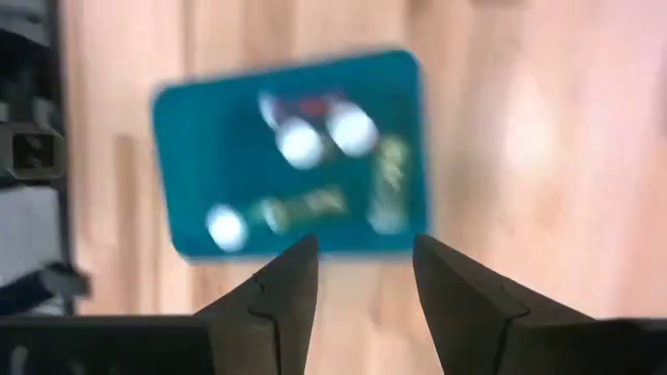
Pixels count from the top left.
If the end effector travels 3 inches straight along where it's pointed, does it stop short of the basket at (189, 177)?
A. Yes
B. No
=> A. Yes
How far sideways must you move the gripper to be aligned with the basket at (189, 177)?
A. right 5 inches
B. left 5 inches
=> B. left 5 inches
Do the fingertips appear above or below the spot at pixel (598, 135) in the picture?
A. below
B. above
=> A. below
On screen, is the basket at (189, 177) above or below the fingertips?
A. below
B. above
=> B. above
